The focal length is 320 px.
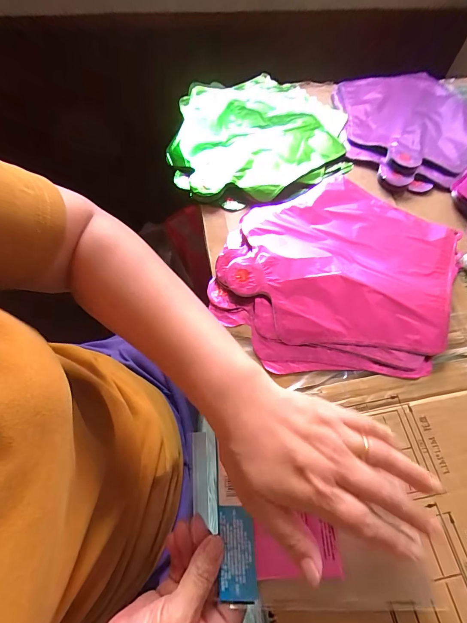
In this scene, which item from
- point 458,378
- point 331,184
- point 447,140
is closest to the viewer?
point 458,378

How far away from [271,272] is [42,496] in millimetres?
257

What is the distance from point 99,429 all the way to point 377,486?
0.752ft

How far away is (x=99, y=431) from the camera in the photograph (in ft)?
0.928

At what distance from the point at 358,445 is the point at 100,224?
0.841 feet

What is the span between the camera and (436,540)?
0.248 metres

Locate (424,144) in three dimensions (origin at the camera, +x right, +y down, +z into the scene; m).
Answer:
(0.275, -0.240, 0.456)

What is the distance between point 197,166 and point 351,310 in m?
0.288

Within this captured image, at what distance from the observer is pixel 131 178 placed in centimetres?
79.9

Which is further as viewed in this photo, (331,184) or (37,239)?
(331,184)

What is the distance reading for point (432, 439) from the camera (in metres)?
0.282

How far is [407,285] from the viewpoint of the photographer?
0.337 m

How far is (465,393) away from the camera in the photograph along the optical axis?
0.302 metres

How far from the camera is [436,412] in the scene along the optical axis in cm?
29.3

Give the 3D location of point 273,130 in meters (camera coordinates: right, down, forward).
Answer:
(0.058, -0.259, 0.455)

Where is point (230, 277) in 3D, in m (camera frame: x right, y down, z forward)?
(-0.003, -0.035, 0.327)

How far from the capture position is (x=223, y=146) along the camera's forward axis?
43.5 cm

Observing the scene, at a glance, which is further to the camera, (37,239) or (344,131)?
(344,131)

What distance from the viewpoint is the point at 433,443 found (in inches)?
11.06

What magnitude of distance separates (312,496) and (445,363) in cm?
21.0

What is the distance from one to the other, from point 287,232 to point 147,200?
0.625 m

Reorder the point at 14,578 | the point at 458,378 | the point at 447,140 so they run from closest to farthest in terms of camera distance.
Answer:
the point at 14,578 → the point at 458,378 → the point at 447,140

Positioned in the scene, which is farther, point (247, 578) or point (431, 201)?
point (431, 201)
